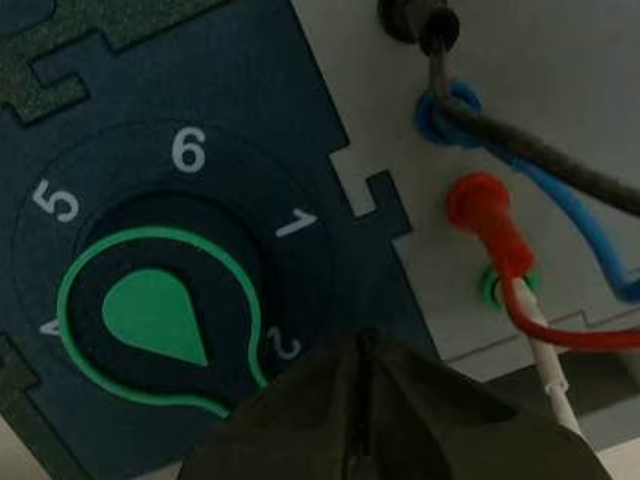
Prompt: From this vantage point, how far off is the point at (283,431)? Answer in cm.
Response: 8.6 centimetres

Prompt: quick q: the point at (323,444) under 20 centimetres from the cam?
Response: yes

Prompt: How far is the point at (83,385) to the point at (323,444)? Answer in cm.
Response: 9.8 centimetres

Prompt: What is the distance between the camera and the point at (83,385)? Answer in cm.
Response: 16.0 centimetres

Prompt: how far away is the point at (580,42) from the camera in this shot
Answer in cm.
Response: 13.2 centimetres

